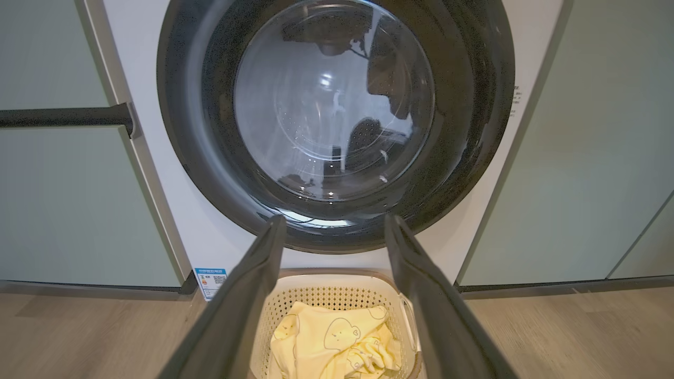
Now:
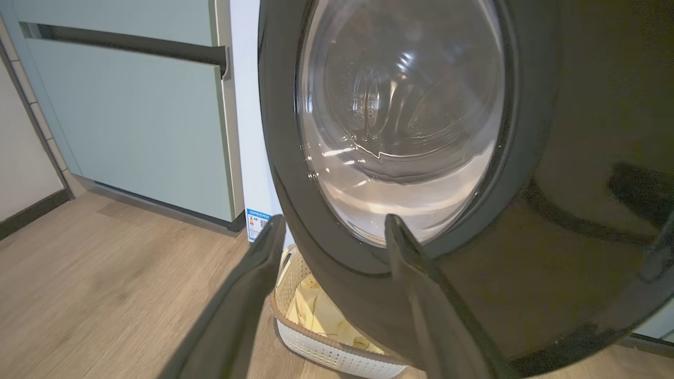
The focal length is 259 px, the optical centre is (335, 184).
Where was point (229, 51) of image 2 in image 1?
[132, 107]
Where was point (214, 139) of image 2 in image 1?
[136, 204]
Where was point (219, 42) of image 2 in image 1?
[117, 100]
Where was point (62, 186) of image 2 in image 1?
out of view
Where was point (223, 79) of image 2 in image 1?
[132, 137]
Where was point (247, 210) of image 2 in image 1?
[196, 270]
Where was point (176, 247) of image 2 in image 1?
[122, 333]
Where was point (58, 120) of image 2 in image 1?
out of view
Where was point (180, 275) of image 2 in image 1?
[135, 363]
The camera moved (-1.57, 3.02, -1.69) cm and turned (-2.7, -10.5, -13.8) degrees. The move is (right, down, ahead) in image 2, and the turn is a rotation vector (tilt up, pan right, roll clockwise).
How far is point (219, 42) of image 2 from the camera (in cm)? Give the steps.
In image 1: (117, 100)
Lens distortion: too large to triangulate
Estimated depth: about 43.4 cm
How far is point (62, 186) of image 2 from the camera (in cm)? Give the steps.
In image 1: out of view, so can't triangulate
Estimated depth: about 77.2 cm
